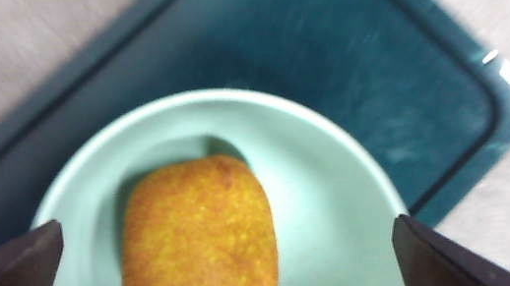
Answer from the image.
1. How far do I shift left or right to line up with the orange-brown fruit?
Left by 11 mm
